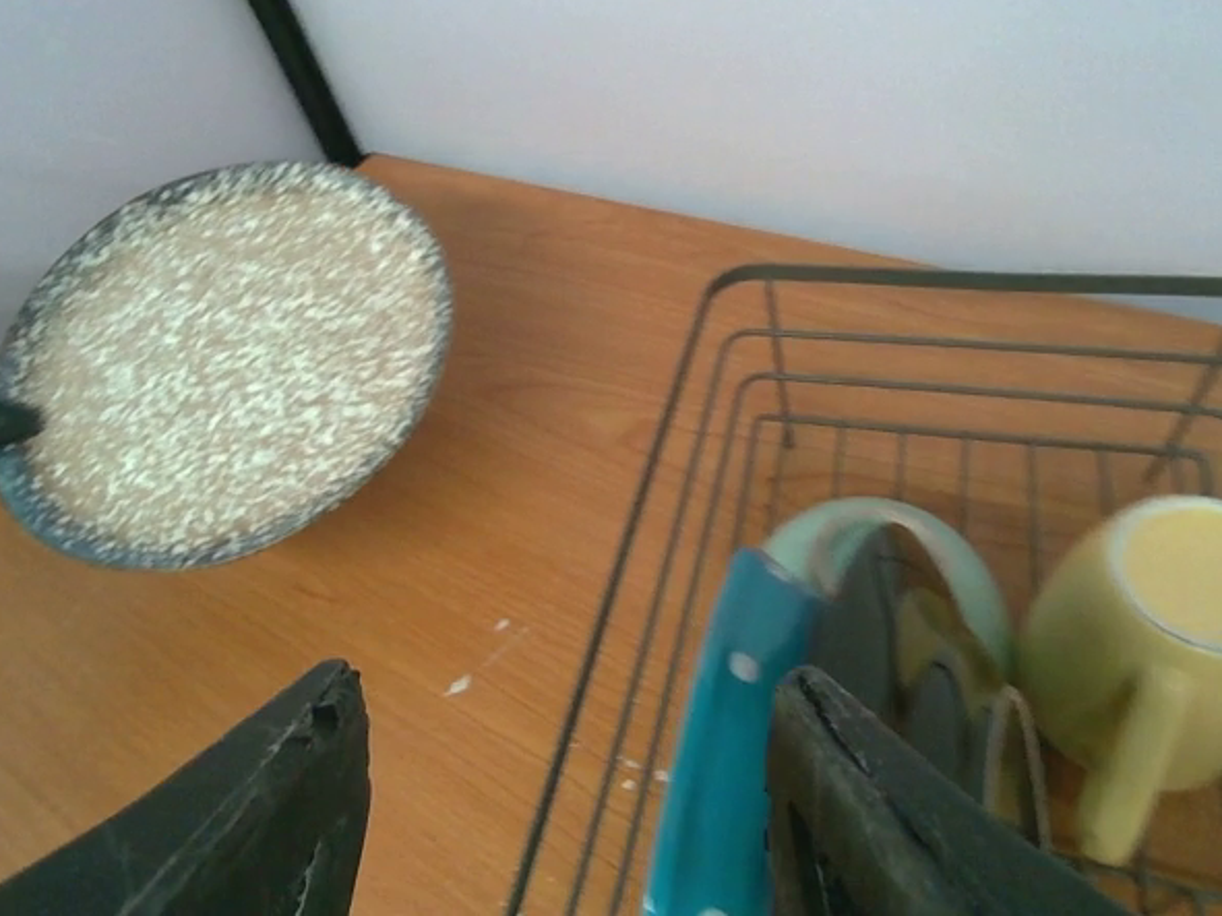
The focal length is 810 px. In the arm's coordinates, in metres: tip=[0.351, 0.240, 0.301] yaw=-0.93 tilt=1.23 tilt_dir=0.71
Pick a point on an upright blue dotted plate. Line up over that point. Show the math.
Upright blue dotted plate: pixel (716, 792)
Where the gripper would land: (672, 886)
Error right in the image: about 0.011 m
Error up in the image: about 0.018 m
Image right, in the arm's axes = (cos(yaw), sin(yaw)) = (cos(-0.93), sin(-0.93)) = (0.598, -0.802)
Image up, in the arm's axes = (-sin(yaw), cos(yaw)) = (0.802, 0.598)
Move = error right * image right + error up * image up = 0.011 * (0.598, -0.802) + 0.018 * (0.802, 0.598) = (0.021, 0.002) m
New position = tip + move = (0.351, 0.240) + (0.021, 0.002) = (0.372, 0.242) m
Length of the move = sqrt(0.021^2 + 0.002^2) = 0.021 m
Lined up before moving (within 0.02 m)? 0.021 >= 0.02, so no
